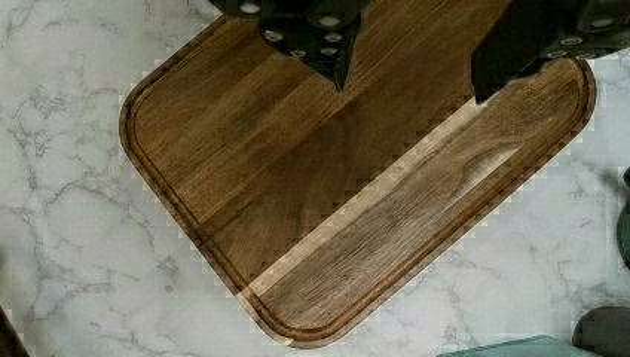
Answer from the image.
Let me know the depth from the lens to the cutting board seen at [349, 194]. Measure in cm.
42.9 cm
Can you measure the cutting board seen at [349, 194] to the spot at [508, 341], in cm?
19.4 cm
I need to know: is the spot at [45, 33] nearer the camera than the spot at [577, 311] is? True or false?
false
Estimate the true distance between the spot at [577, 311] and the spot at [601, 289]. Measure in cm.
3.0 cm
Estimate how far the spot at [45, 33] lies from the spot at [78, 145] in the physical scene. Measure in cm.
12.9 cm
